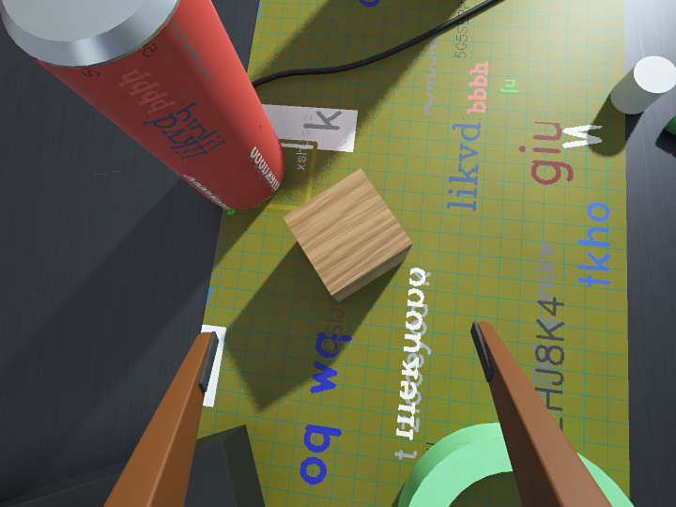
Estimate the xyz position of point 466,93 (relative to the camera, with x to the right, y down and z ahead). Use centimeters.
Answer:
(7.5, -9.4, 23.2)

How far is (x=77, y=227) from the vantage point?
23.8 cm

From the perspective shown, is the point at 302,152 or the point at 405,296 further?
the point at 302,152

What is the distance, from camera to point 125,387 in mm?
218

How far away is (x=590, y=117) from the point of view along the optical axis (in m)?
0.22

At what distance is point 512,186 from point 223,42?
163mm

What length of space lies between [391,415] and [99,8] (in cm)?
19.7

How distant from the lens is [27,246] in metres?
0.24

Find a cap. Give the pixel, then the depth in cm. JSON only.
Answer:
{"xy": [643, 84], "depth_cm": 20.3}

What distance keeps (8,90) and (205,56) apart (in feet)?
0.75

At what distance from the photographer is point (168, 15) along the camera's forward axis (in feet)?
0.34

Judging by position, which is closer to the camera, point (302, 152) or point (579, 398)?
point (579, 398)

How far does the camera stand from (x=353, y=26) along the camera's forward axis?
0.25 m

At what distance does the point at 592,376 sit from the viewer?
0.20m

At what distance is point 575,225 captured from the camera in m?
0.21

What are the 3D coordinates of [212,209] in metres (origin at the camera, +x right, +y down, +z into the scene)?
(-0.073, -0.026, 0.233)

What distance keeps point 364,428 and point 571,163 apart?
181mm

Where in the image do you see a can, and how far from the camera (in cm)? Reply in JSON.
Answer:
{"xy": [161, 85], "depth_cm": 11.8}

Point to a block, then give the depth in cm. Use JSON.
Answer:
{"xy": [349, 235], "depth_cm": 17.8}

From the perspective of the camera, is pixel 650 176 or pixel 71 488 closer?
pixel 71 488
